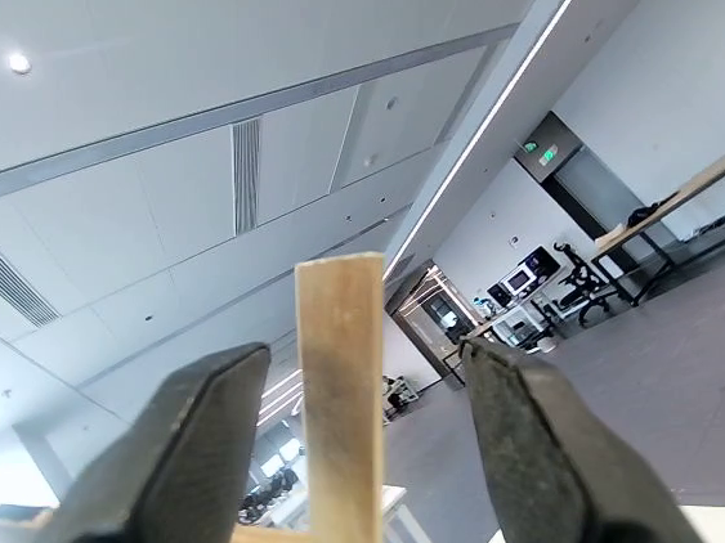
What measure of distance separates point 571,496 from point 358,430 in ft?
0.180

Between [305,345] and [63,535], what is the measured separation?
0.065 meters

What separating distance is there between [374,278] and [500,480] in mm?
55

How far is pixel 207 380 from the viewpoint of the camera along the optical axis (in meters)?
0.071

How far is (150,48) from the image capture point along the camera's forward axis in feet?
5.030

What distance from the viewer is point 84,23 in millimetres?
1354

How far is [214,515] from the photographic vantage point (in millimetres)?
64

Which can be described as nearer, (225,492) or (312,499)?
(225,492)

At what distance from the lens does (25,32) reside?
127.1 cm

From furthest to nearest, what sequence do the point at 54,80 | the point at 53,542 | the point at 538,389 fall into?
the point at 54,80 → the point at 538,389 → the point at 53,542

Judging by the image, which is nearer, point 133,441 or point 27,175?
point 133,441

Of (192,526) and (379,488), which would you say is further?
(379,488)

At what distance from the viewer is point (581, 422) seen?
2.42 inches

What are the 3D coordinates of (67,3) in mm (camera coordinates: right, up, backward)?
(-907, 826, -1288)

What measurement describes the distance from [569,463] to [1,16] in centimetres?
176.0

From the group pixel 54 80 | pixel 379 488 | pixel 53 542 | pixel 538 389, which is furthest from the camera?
pixel 54 80

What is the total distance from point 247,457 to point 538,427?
5.8 centimetres

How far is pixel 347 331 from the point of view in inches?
3.95

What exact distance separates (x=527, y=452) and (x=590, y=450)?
0.035 ft

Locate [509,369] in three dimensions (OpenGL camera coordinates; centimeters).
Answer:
(2.8, -1.9, -7.2)

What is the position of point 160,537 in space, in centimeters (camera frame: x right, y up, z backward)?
(-2.6, -3.5, -5.0)

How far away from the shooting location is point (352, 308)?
10.1 cm

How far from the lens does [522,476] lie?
6.7cm
